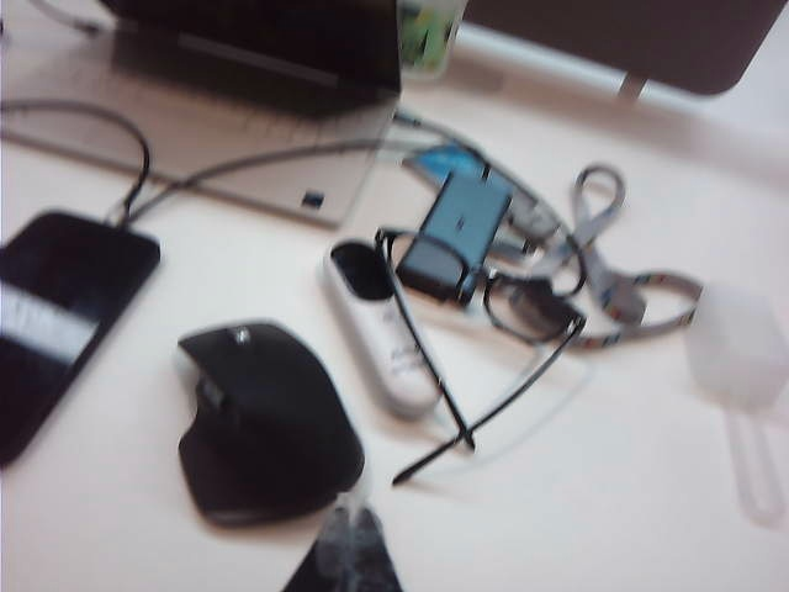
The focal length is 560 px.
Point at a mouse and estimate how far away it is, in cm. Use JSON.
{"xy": [266, 426], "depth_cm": 24.9}
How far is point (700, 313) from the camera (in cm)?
38.9
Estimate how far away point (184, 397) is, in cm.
29.8
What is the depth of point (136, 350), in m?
0.313
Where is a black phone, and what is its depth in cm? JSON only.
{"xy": [56, 322], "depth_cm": 30.7}
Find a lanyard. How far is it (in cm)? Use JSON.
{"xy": [615, 285], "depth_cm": 40.4}
